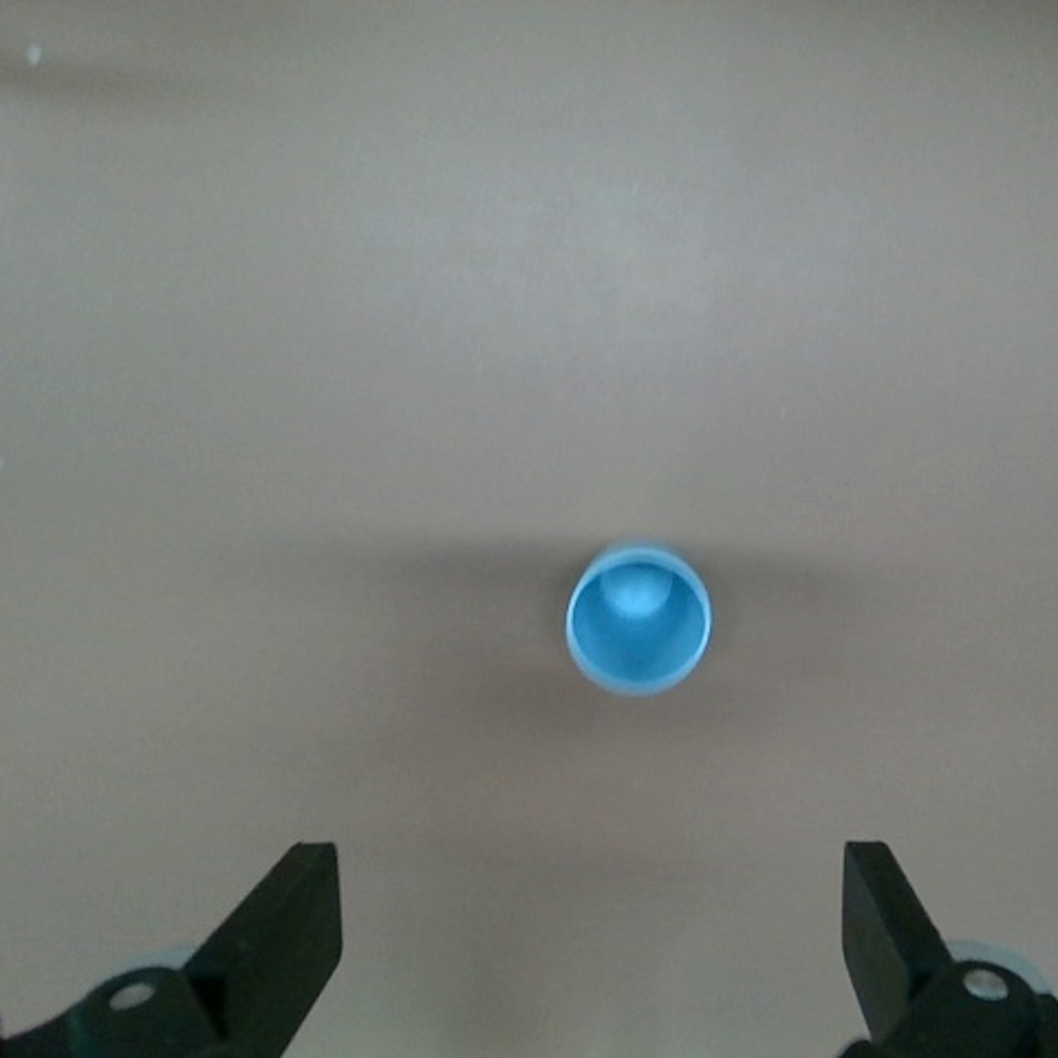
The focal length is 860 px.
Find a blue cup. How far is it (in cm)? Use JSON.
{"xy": [638, 611], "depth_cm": 56.2}
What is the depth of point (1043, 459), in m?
0.562
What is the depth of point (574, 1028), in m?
0.638
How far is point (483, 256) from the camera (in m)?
0.518
